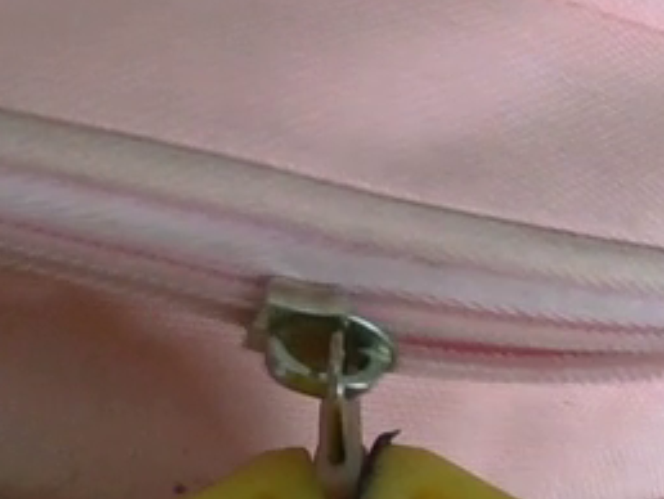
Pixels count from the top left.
The depth at the spot at pixel (634, 117) is 5.3 inches.
The depth at the spot at pixel (582, 168) is 5.1 inches.
The depth at the spot at pixel (513, 471) is 5.6 inches.
The depth at the spot at pixel (606, 489) is 5.7 inches.
The depth at the spot at pixel (248, 371) is 4.9 inches.
